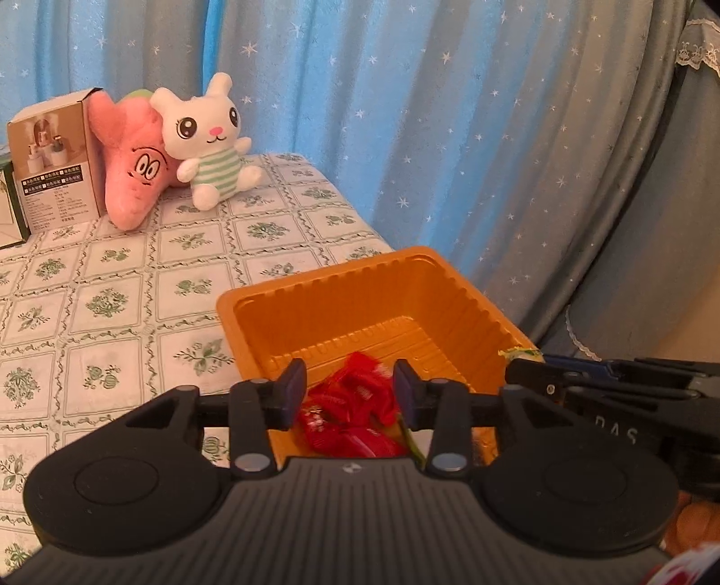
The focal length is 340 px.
Input: Distance of the white plush bunny located at [205, 144] from camera < 80 centimetres?
Output: yes
Input: Tell me the distance from the viewpoint to the floral tablecloth located at [113, 306]. In centimetres, please.
Output: 28.1 centimetres
Input: Work out how far the pink plush star located at [135, 167] is from the camera's viewpoint. In centimetres, please.
Output: 37.8 centimetres
